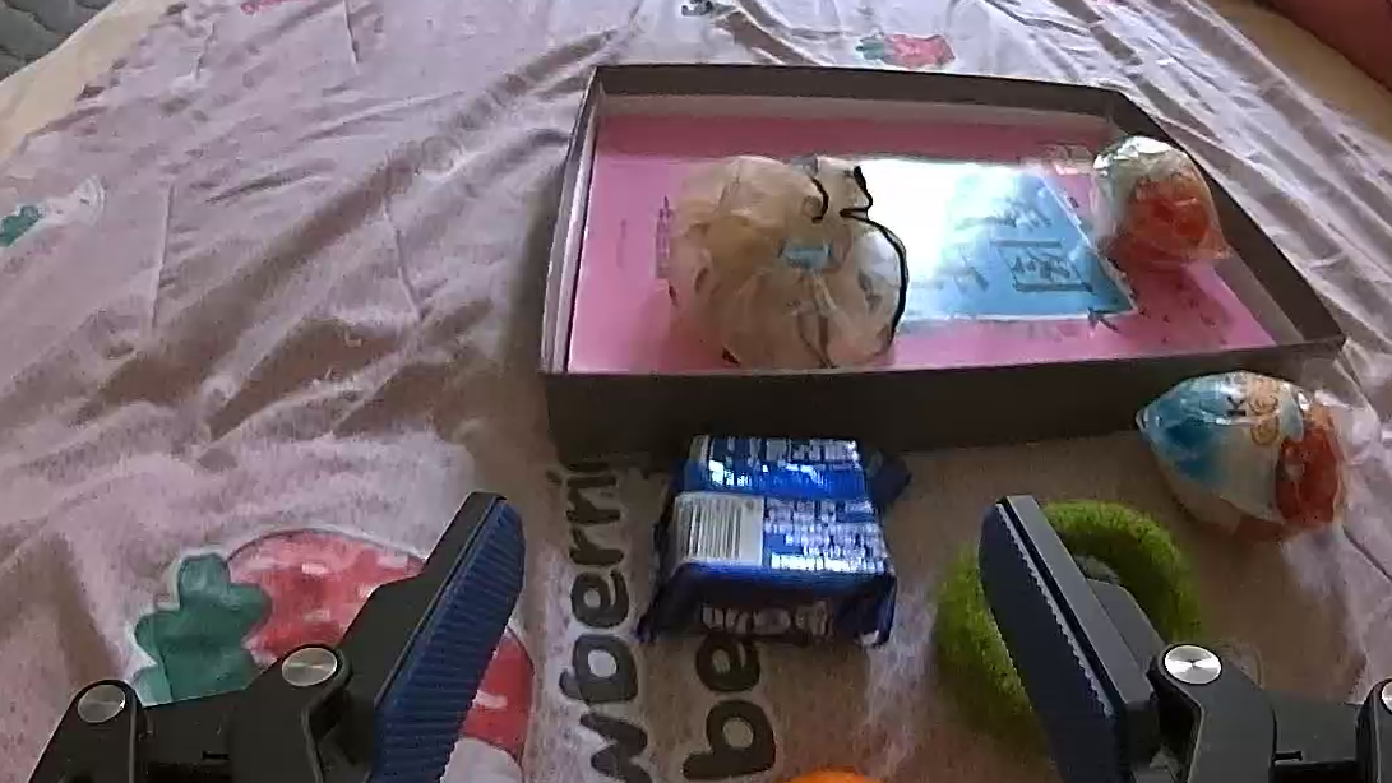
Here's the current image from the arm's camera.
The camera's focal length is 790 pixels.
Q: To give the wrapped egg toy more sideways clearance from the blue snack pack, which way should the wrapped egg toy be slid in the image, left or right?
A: Right
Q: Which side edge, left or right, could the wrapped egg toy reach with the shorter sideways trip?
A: Right
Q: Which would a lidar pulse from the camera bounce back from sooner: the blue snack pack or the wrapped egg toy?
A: The blue snack pack
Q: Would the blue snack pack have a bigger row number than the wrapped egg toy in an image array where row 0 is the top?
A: Yes
